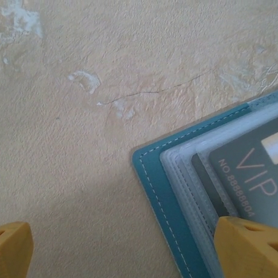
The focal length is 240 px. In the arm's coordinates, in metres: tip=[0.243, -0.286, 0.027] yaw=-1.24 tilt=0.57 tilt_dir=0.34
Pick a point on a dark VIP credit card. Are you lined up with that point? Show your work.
Dark VIP credit card: pixel (276, 172)
Going straight down, the gripper lands at: (121, 222)
Gap right in the image ≈ 0.061 m
Gap up in the image ≈ 0.023 m
Image right, in the arm's axes = (cos(yaw), sin(yaw)) = (cos(-1.24), sin(-1.24)) = (0.325, -0.946)
Image up, in the arm's axes = (-sin(yaw), cos(yaw)) = (0.946, 0.325)
Move = gap right × image right + gap up × image up = 0.061 × (0.325, -0.946) + 0.023 × (0.946, 0.325) = (0.042, -0.050) m
Target = tip + move = (0.243, -0.286) + (0.042, -0.050) = (0.285, -0.336) m
Distance to move = √(0.042² + (-0.050)²) = 0.065 m
Lined up (within 0.02 m)? 0.065 ≥ 0.02, so no
